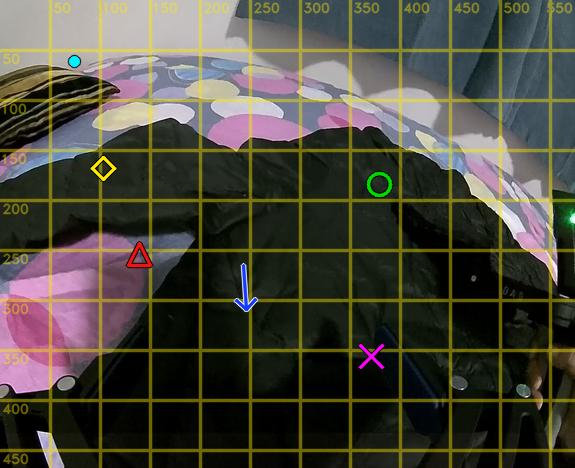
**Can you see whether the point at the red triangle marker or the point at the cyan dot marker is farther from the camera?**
The point at the cyan dot marker, it's more distant.

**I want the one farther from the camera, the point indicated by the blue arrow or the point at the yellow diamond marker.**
Farther: the point at the yellow diamond marker

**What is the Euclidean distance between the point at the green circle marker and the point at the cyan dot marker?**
Around 110.9cm.

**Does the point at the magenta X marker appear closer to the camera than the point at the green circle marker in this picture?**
Yes

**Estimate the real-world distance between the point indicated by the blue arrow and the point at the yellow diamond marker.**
Roughly 17.5cm in a straight line.

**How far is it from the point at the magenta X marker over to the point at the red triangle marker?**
They're about 16.9cm apart.

